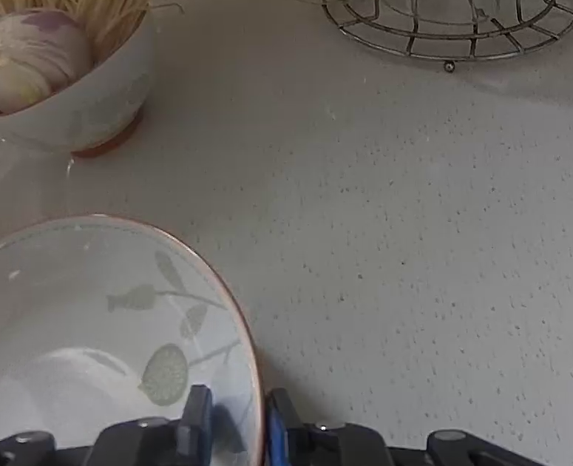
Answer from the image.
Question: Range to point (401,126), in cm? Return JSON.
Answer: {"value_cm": 26.1}

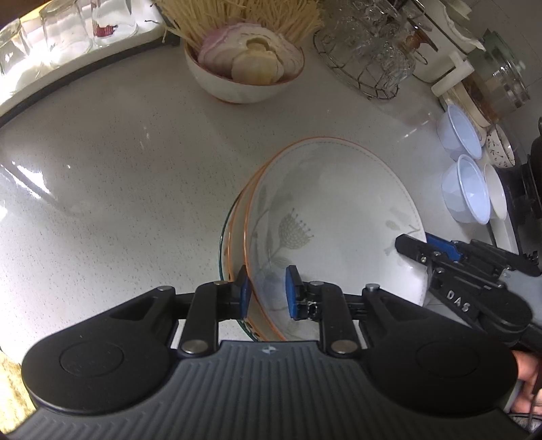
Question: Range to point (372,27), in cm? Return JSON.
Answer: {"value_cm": 24.1}

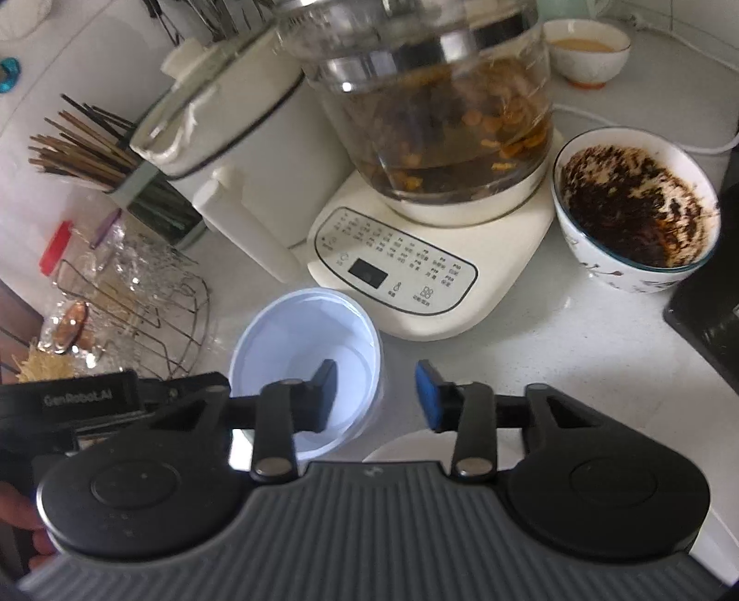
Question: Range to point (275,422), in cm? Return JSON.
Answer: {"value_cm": 7.3}

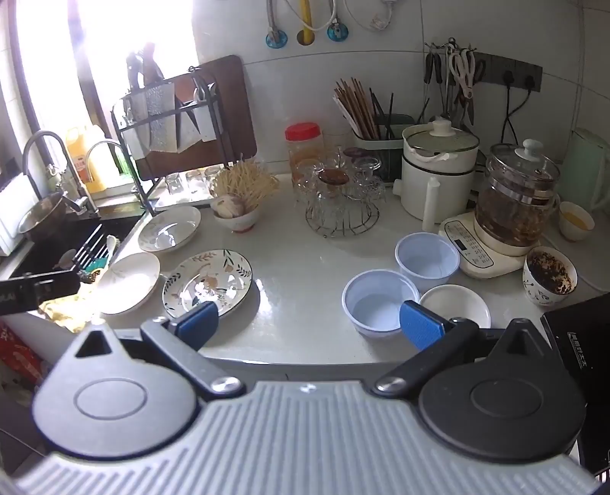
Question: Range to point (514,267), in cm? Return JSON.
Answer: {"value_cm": 42.6}

